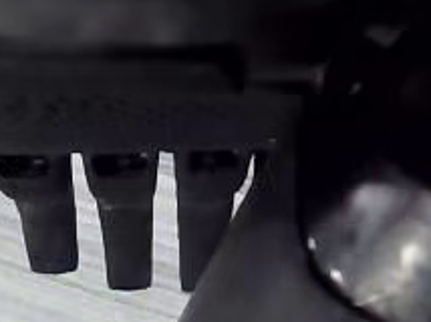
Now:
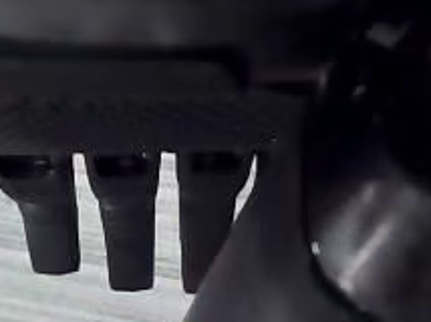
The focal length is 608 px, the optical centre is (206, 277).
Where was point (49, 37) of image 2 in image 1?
on the gripper
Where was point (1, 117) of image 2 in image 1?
on the gripper
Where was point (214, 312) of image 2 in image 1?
on the gripper
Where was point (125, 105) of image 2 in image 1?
on the gripper
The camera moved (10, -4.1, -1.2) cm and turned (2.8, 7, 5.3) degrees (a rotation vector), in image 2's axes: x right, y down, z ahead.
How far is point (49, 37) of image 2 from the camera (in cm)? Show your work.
In image 1: it moves with the camera, so can't triangulate
Depth ~ 5.5 cm
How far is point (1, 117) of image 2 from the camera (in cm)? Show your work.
In image 1: it moves with the camera, so can't triangulate
Depth ~ 7.7 cm
